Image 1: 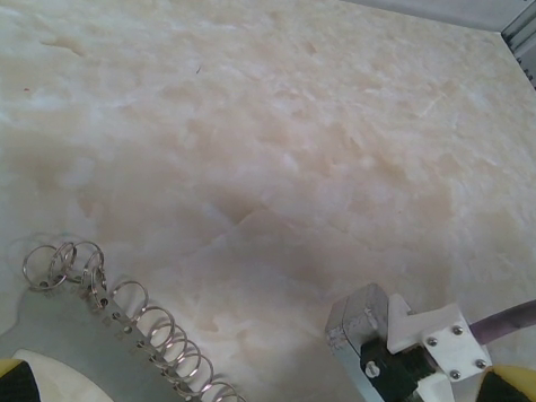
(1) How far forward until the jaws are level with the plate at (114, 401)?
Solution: 9.3 cm
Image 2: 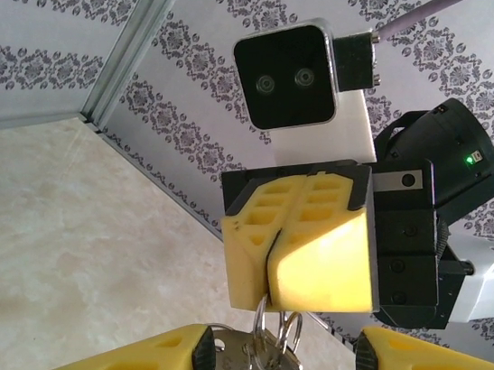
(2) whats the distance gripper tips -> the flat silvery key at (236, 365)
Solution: 2.9 cm
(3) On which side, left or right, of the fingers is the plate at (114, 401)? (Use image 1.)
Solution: Left
